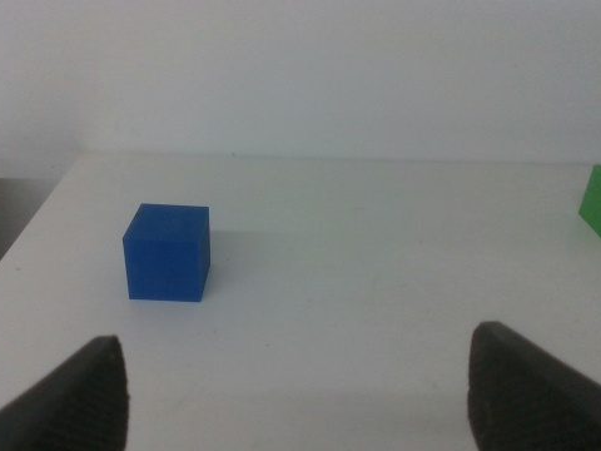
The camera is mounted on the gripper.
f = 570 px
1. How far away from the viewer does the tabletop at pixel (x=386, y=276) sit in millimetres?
449mm
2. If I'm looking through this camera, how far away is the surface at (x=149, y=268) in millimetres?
392mm
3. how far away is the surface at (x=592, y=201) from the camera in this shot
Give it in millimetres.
527mm
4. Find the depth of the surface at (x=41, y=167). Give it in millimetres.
657mm
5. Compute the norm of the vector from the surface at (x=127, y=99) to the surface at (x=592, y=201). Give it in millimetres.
481mm
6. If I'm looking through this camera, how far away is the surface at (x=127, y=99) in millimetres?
619mm
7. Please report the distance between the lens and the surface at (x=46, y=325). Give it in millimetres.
387mm
